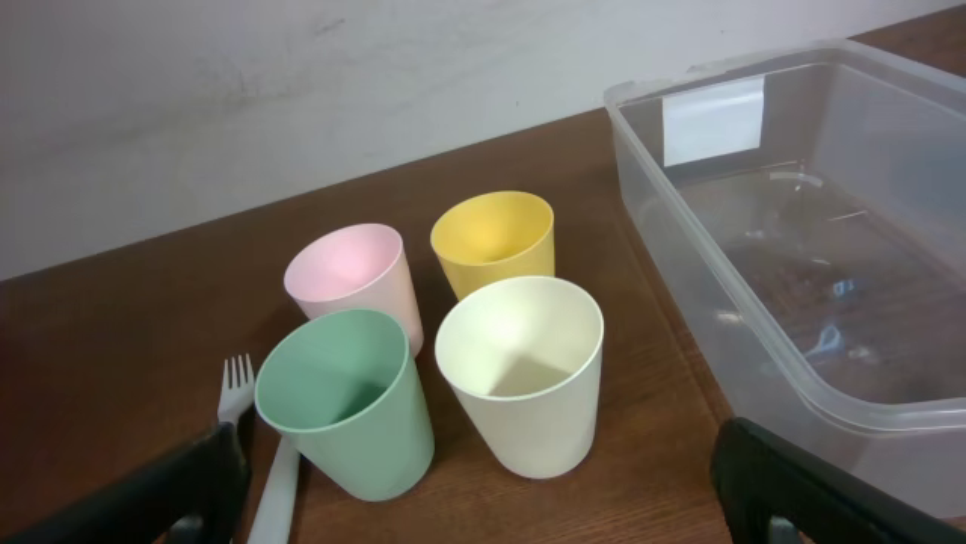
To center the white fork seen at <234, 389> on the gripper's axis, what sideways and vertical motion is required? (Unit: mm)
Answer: left: 182 millimeters and down: 158 millimeters
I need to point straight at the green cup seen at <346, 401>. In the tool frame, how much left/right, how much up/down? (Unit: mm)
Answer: left: 83 millimeters and down: 126 millimeters
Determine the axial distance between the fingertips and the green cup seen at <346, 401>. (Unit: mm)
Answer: 159 millimeters
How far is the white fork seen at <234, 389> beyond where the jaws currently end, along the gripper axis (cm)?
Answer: 20.8 centimeters
